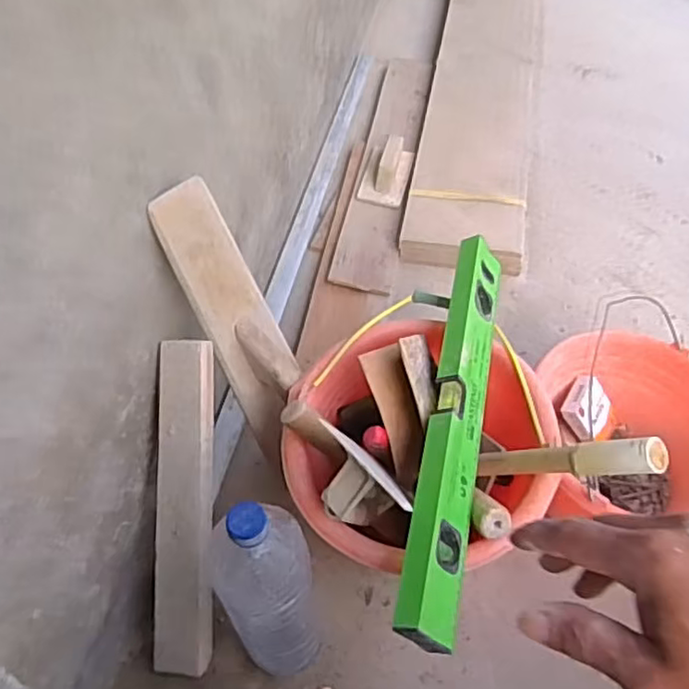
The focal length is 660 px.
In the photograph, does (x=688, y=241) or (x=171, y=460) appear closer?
(x=171, y=460)

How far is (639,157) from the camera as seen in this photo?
4.055ft

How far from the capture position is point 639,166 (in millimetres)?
1218

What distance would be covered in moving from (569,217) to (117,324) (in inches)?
32.56

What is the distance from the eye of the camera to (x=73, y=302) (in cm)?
52.9

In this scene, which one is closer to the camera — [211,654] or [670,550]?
[670,550]

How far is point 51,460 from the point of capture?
52.9 cm

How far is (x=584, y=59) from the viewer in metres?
1.457

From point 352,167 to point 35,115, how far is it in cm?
81.1

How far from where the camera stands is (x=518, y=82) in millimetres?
1338

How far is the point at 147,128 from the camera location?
0.604 metres

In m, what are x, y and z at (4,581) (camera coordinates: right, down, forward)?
(-0.257, 0.179, 0.495)

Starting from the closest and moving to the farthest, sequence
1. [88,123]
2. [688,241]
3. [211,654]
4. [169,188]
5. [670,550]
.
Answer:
[670,550], [88,123], [169,188], [211,654], [688,241]

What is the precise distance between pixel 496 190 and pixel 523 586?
669 mm

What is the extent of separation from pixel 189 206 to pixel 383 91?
33.28 inches

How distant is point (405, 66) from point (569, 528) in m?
1.289

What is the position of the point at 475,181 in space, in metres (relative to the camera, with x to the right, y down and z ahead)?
(0.228, -0.284, 1.146)

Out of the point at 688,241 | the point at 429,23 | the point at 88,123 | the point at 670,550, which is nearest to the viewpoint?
the point at 670,550

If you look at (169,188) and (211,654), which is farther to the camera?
(211,654)

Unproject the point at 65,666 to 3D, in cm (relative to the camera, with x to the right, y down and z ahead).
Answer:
(-25.7, 29.6, 60.3)

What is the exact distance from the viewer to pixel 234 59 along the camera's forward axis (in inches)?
30.76

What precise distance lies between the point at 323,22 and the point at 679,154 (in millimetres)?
707

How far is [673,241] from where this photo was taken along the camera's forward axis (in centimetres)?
108.8
